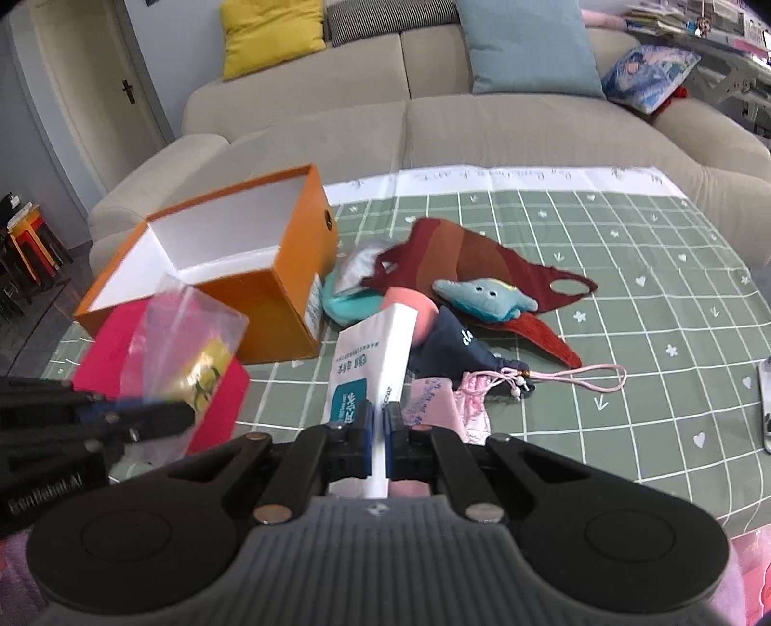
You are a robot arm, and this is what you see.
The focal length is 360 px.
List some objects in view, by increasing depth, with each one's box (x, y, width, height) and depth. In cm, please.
pink drawstring pouch: [389, 374, 102, 123], 24.6 cm
blue plush toy: [433, 278, 105, 45], 28.6 cm
orange cardboard box: [75, 165, 263, 199], 49.2 cm
blue pillow: [456, 0, 148, 98], 77.7 cm
beige sofa: [89, 26, 682, 247], 97.7 cm

